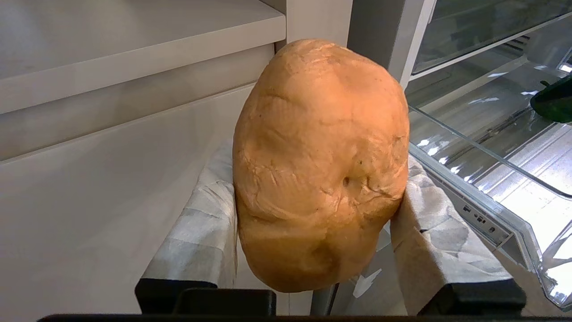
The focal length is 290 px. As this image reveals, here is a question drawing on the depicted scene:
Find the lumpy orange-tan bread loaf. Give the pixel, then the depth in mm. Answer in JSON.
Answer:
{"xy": [319, 165], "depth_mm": 102}

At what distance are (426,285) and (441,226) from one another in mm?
21

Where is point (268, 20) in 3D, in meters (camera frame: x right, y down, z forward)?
(-0.014, -0.110, 0.220)

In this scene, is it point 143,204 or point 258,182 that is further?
point 143,204

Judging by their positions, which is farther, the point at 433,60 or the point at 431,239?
the point at 433,60

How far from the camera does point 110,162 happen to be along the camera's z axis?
22.1 centimetres

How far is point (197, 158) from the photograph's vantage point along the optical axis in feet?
0.855

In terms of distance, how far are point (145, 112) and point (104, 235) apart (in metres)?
0.117

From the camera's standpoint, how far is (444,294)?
83 millimetres

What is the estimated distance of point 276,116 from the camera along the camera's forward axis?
4.04 inches

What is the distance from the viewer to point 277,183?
105mm

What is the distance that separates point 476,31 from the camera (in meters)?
0.433

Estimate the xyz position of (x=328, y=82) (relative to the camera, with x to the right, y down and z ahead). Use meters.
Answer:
(0.014, -0.029, 0.101)

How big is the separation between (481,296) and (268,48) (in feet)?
0.735

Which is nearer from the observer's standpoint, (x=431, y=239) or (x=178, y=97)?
(x=431, y=239)

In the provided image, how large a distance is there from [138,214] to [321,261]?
0.204m

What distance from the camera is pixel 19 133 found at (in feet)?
0.604

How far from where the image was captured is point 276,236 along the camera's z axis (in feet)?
0.364
